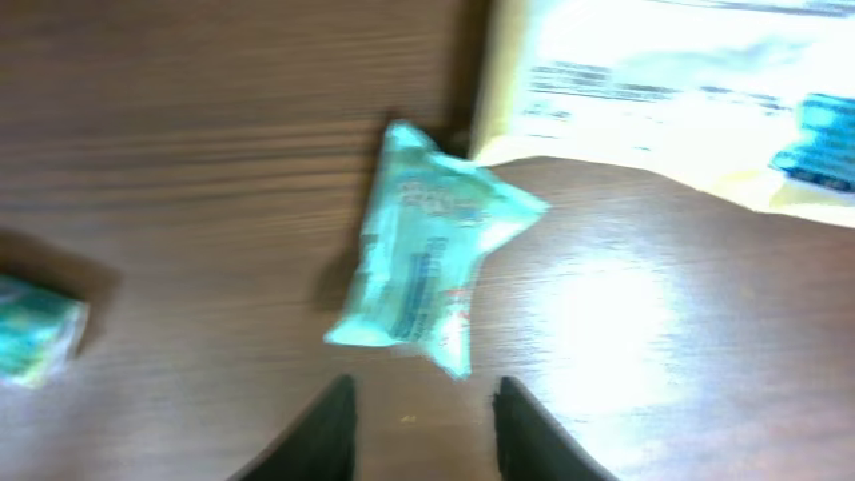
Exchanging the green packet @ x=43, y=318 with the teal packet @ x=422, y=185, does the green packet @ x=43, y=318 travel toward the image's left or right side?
right
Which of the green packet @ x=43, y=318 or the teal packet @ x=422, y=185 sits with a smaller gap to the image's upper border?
the teal packet
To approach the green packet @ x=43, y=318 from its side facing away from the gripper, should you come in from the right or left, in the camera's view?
left
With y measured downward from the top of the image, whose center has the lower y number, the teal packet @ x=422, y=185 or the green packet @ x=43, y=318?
the teal packet
